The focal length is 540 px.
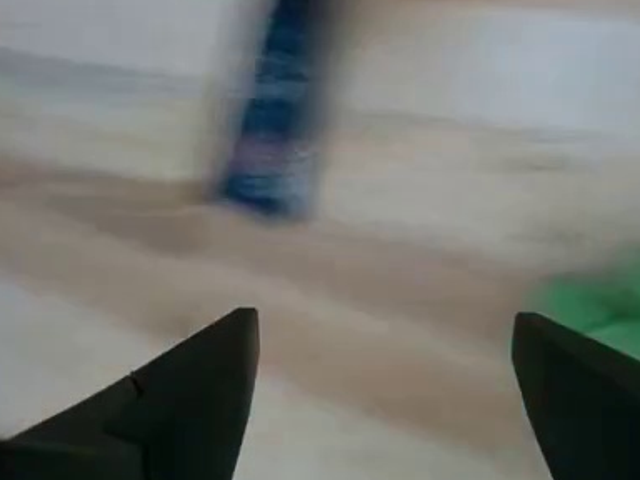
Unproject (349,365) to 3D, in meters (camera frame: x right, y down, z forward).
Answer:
(0.013, 0.056, 0.239)

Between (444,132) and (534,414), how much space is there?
14.2 centimetres

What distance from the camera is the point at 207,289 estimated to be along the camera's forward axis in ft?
0.87

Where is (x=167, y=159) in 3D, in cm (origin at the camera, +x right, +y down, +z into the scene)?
(-7.5, -4.0, 26.9)

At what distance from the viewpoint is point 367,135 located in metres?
0.23

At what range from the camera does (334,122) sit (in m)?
0.23

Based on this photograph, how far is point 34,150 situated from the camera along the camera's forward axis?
0.30 m

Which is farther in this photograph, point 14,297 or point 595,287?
point 14,297

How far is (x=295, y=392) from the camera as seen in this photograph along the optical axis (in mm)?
251

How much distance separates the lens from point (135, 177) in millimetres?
278

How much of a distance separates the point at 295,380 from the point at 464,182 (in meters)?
0.12

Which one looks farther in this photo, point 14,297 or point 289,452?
point 14,297

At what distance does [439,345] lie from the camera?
22.2 centimetres

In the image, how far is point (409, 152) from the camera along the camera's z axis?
22.0 centimetres

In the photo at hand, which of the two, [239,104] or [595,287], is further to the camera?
[239,104]

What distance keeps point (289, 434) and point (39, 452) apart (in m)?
0.23

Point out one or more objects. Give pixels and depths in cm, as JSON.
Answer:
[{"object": "navy packet", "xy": [285, 97], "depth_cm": 24.0}]

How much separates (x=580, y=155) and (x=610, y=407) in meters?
0.14
